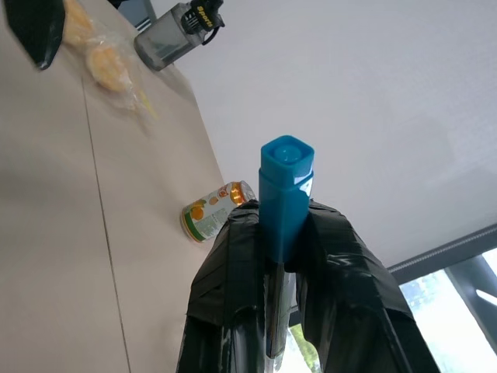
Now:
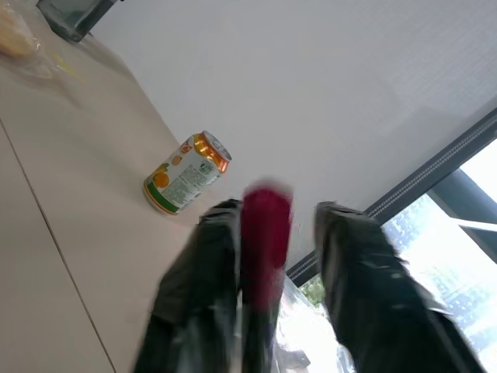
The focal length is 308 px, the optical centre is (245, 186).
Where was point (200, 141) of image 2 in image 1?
[236, 190]
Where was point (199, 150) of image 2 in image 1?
[233, 197]
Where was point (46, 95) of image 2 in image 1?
[127, 126]
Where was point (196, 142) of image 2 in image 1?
[232, 190]
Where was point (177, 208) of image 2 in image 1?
[204, 238]
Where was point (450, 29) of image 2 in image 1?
out of view
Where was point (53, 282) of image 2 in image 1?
[105, 288]
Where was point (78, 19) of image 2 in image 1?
[166, 53]
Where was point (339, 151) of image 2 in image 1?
[365, 213]
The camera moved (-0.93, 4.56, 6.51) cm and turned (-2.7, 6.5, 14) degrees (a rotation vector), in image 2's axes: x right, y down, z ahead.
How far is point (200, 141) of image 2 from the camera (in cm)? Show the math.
In image 1: (236, 190)
Lens distortion: small
Corrected for the turn = (236, 190) rotated by (2.7, -6.5, -14) degrees = (201, 182)
Parallax in y = 182 - 141 = 41 px
Pixels from centre = 182 - 186 = -4 px
Depth = (focal length * move down - pixels from centre * move ahead) / parallax = (308 * 4.56 - (-4) * 6.51) / 41 = (1404.48 - (-26.04)) / 41 = 1430.52 / 41 = 34.9 cm
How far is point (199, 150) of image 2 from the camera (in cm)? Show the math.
In image 1: (233, 197)
Lens distortion: small
Corrected for the turn = (233, 197) rotated by (2.7, -6.5, -14) degrees = (199, 190)
Parallax in y = 190 - 150 = 40 px
Pixels from centre = 190 - 186 = 4 px
Depth = (focal length * move down - pixels from centre * move ahead) / parallax = (308 * 4.56 - 4 * 6.51) / 40 = (1404.48 - 26.04) / 40 = 1378.44 / 40 = 34.5 cm
